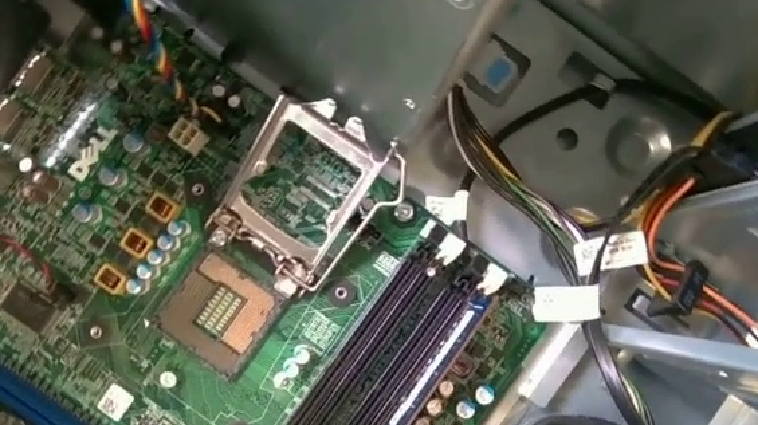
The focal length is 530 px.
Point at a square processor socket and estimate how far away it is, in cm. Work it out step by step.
Location: (220, 313)
Edges: (181, 284), (259, 341)
Apparent size = √((259 − 181)² + (341 − 284)²) = 97 px
Physical size ≈ 4.1 cm
Depth = focal length × physical size ÷ apparent size = 530 × 4.1 ÷ 97 = 22.4 cm
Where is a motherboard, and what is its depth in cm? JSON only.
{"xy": [121, 359], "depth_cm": 22.7}
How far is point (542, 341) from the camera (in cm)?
23.6
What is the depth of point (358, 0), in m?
0.122
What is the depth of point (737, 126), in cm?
19.1
